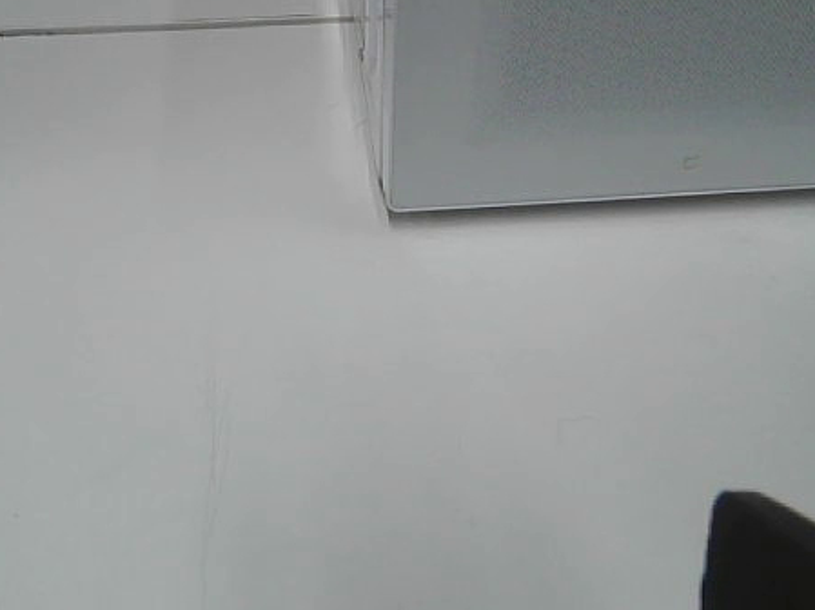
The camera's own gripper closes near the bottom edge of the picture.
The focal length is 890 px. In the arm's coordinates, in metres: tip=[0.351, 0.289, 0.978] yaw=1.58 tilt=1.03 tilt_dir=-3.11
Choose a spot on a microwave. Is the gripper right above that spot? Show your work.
Microwave: pixel (529, 78)
Where the gripper would land: below the picture
Error right in the picture: about 0.090 m
Error up in the picture: about 0.352 m
Picture right, in the arm's axes = (cos(yaw), sin(yaw)) = (cos(1.58), sin(1.58)) = (-0.009, 1.000)
Picture up, in the arm's axes = (-sin(yaw), cos(yaw)) = (-1.000, -0.009)
Move = error right * picture right + error up * picture up = 0.090 * (-0.009, 1.000) + 0.352 * (-1.000, -0.009) = (-0.353, 0.087) m
Goal = tip + move = (0.351, 0.289) + (-0.353, 0.087) = (-0.002, 0.376) m
Length of the move = sqrt((-0.353)^2 + 0.087^2) = 0.364 m
Lined up (within 0.02 m)? 0.364 >= 0.02, so no
